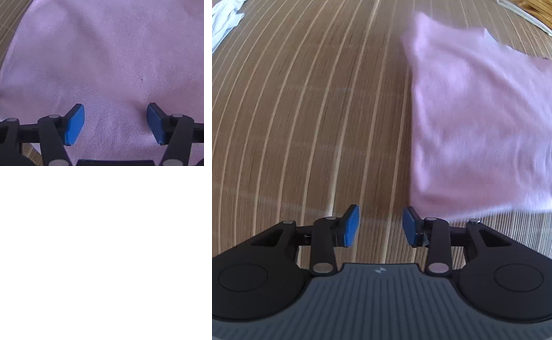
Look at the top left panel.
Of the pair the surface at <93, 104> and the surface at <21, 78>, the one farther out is the surface at <21, 78>.
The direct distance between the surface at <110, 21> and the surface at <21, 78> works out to 13 cm.
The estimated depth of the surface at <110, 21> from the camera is 22 cm.
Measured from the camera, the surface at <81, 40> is 23 cm away.
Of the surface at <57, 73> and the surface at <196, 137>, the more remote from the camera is the surface at <57, 73>.
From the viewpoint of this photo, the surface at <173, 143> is 7 cm away.
